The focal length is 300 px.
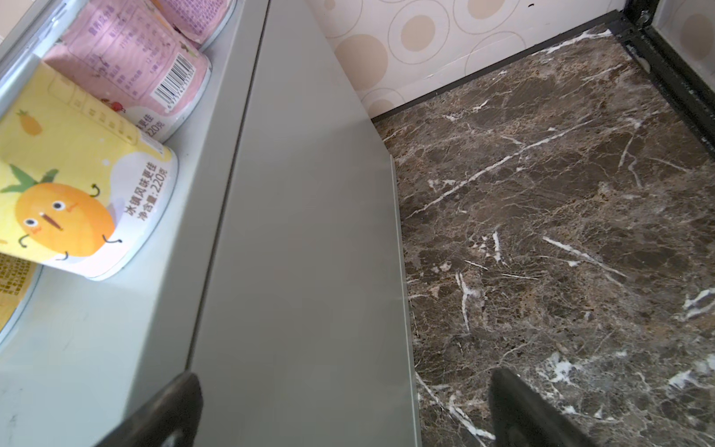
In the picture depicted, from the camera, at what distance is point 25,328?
158 millimetres

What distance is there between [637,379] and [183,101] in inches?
17.61

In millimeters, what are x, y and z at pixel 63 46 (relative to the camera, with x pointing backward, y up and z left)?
(-128, 76, 135)

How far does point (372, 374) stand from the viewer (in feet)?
0.920

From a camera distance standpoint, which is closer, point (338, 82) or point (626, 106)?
point (338, 82)

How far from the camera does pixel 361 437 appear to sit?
23.9 centimetres

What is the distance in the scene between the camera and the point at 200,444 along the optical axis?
0.383ft

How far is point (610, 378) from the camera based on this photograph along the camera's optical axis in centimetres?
31.2

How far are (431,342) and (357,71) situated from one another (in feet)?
1.516

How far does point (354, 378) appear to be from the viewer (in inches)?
9.72

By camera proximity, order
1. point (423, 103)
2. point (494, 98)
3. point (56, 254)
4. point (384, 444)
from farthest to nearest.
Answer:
point (423, 103), point (494, 98), point (384, 444), point (56, 254)

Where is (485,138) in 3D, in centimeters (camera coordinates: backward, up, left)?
(-48.3, 12.7, -20.3)

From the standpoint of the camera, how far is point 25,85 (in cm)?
9.8

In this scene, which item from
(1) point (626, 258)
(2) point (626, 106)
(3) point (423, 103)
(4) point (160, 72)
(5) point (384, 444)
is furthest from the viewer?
(3) point (423, 103)

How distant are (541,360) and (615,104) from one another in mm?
335

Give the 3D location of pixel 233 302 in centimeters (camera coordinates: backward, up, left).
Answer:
(-14.6, -3.7, 6.3)

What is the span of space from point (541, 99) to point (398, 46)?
248 millimetres

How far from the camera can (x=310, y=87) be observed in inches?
11.26

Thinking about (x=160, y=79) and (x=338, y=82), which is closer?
(x=160, y=79)

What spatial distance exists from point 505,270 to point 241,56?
370 millimetres

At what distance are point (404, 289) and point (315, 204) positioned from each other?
23.4 cm

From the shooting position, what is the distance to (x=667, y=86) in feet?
1.372

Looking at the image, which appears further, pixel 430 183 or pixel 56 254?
pixel 430 183
